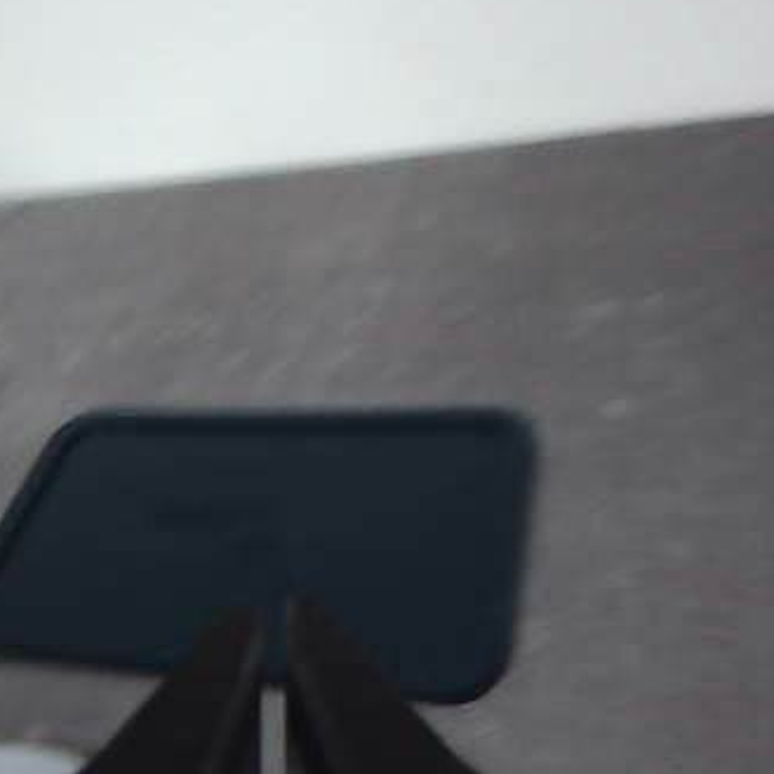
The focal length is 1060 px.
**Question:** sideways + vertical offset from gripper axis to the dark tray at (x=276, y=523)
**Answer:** It's 0.1 in to the right and 6.9 in down.

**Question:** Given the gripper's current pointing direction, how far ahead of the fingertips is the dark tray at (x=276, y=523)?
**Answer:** About 13.4 in, forward only.

